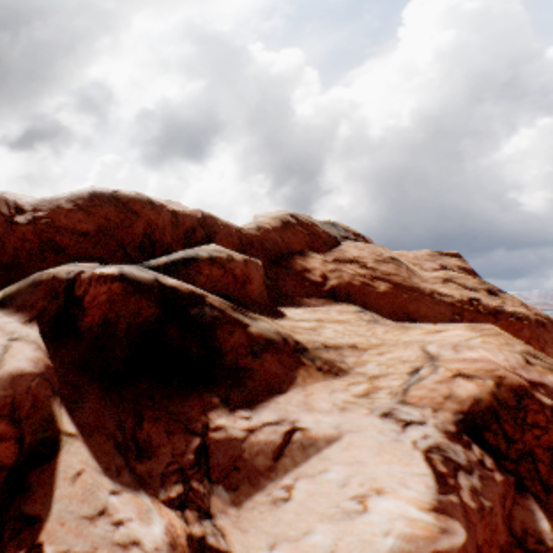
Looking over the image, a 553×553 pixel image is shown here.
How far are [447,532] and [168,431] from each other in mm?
7370

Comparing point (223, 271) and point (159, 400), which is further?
point (223, 271)

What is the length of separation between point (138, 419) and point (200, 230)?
13.5 metres

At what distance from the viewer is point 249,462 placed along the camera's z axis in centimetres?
1665

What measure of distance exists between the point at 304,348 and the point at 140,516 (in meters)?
9.61

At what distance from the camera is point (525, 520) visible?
16209 mm

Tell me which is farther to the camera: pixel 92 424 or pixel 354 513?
pixel 92 424

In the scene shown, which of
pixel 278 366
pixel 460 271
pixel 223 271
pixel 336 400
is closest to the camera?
pixel 336 400

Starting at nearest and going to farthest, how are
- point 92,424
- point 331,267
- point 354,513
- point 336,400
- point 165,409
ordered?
point 354,513
point 92,424
point 165,409
point 336,400
point 331,267

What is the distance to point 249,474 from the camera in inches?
646

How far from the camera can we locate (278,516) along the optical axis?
593 inches

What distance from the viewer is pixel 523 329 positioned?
33639 millimetres

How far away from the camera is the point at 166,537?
1333 cm

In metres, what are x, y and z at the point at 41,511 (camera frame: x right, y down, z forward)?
(-5.48, 5.37, 13.28)

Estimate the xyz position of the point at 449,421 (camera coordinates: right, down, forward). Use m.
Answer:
(4.71, 3.97, 18.10)

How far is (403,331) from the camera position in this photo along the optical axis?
25374 mm

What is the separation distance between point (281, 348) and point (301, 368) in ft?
3.33

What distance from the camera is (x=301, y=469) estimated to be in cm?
1656

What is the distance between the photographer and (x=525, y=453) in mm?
17875

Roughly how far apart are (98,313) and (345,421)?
870 cm

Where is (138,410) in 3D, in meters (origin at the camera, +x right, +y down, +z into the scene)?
(-4.24, 3.99, 17.36)

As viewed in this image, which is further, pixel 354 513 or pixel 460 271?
pixel 460 271

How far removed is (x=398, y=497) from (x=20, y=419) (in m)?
9.39
